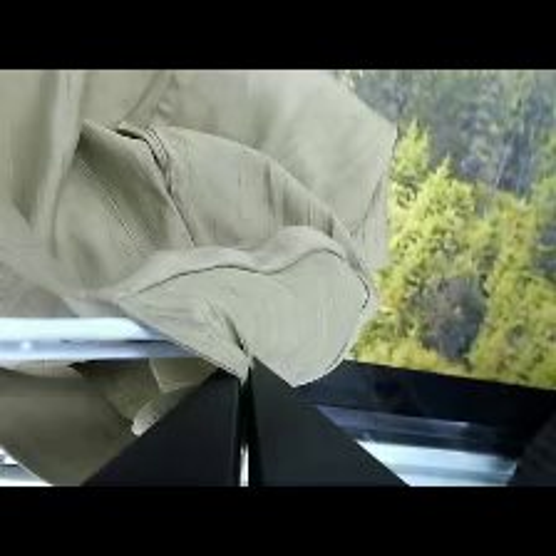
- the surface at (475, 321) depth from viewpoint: 43 cm.
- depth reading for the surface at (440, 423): 45 cm.
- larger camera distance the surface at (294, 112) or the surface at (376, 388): The surface at (376, 388).
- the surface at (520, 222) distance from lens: 42 cm.
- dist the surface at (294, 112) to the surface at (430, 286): 16 cm.
